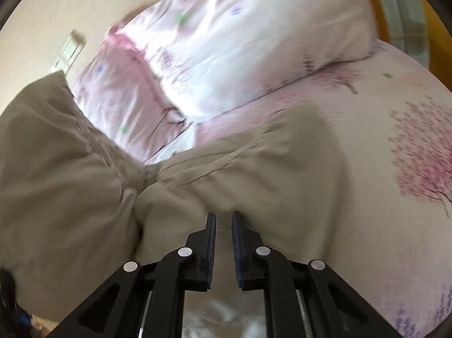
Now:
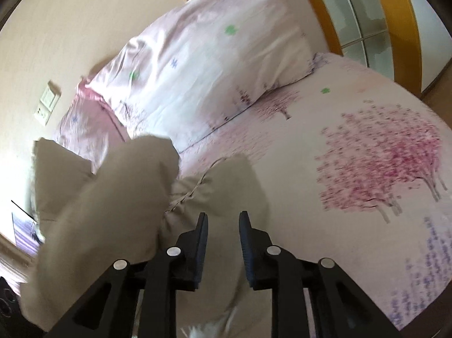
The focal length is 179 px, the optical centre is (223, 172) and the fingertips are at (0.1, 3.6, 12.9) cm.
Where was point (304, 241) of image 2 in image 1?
[384, 225]
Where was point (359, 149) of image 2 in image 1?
[425, 140]
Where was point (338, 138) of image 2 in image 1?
[407, 124]
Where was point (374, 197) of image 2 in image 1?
[439, 190]
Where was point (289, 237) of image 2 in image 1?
[368, 219]
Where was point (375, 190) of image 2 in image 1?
[439, 183]
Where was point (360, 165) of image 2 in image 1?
[427, 155]
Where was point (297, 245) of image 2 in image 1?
[376, 229]
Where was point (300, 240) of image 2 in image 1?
[380, 224]
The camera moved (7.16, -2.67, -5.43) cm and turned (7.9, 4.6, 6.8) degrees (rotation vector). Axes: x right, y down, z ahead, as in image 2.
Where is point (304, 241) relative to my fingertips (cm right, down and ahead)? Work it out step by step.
In image 1: (384, 225)
Lens distortion: too large to triangulate
Estimated depth ~ 18.1 cm
Right of the camera ~ 9.5 cm
Down from the camera ~ 8.1 cm
From the fingertips = (right, down, depth) - fingertips = (9.5, 8.1, 18.1) - (0.1, 3.6, 12.9) = (9.4, 4.5, 5.2) cm
If I closed now, would that point be between the fingertips? no
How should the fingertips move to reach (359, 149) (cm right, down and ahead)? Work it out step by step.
In image 1: (425, 140)
Lens distortion: too large to triangulate
Estimated depth ~ 20.4 cm
Right of the camera ~ 20.0 cm
Down from the camera ~ -3.3 cm
From the fingertips = (right, down, depth) - fingertips = (20.0, -3.3, 20.4) - (0.1, 3.6, 12.9) = (19.9, -6.9, 7.5) cm
If I closed now, would that point be between the fingertips? no
